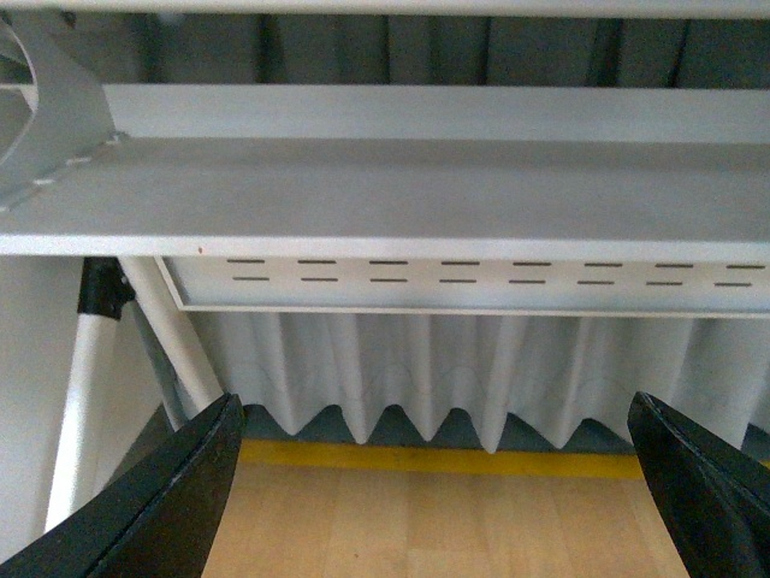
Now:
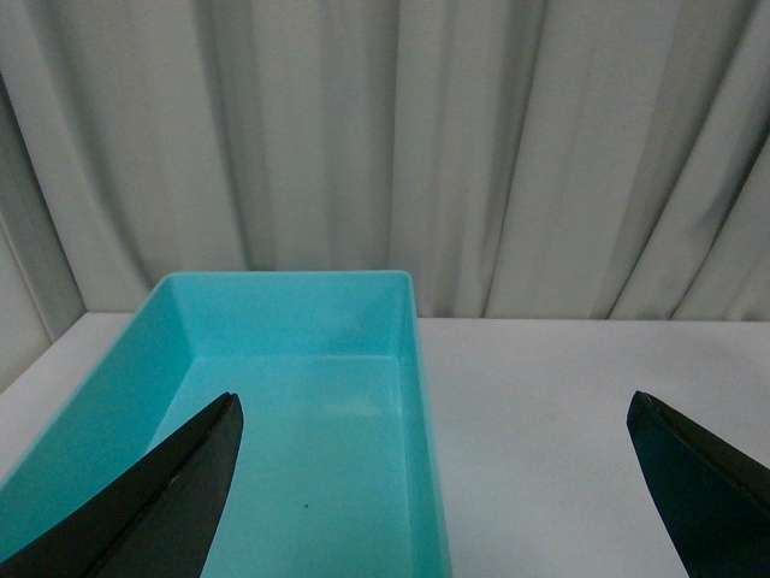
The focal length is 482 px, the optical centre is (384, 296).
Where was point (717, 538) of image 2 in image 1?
on the gripper
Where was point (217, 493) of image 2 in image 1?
on the gripper
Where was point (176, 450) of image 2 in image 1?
on the gripper
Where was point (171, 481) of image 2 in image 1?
on the gripper
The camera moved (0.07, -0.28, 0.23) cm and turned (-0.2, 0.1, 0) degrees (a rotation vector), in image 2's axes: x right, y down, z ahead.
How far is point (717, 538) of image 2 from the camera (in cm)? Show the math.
Match in image 1: it moves with the camera, so can't triangulate
Depth by eye ≈ 7.7 cm
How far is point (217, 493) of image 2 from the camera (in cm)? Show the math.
Match in image 1: it moves with the camera, so can't triangulate
Depth by eye ≈ 8.8 cm
